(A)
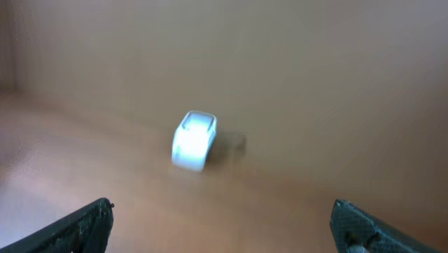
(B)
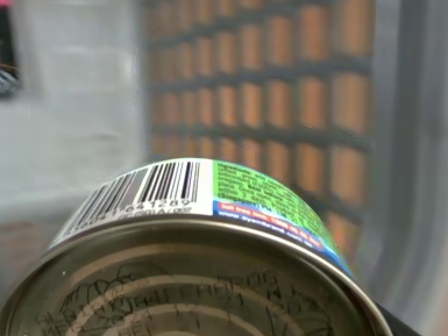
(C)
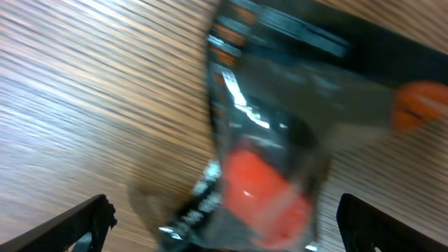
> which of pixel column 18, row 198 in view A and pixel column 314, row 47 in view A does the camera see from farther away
pixel column 314, row 47 in view A
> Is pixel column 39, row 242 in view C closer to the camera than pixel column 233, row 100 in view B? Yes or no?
Yes
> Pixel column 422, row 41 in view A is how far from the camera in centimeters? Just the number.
48.5
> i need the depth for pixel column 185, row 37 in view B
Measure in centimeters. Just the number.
27.6
